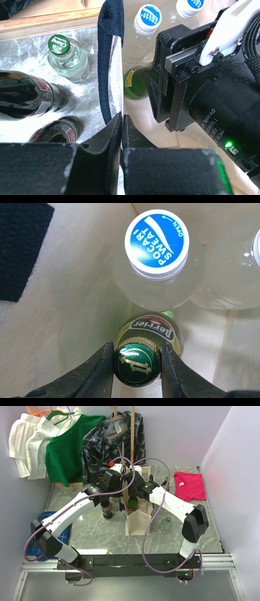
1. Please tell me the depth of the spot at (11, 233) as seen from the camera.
Roughly 0.082m
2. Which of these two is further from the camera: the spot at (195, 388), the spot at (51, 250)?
The spot at (51, 250)
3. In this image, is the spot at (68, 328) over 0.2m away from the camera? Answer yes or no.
No
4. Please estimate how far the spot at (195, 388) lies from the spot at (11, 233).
Roughly 0.077m
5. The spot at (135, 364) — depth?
Roughly 0.129m
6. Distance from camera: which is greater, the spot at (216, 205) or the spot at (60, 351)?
The spot at (216, 205)
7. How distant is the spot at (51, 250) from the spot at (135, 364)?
Roughly 0.070m
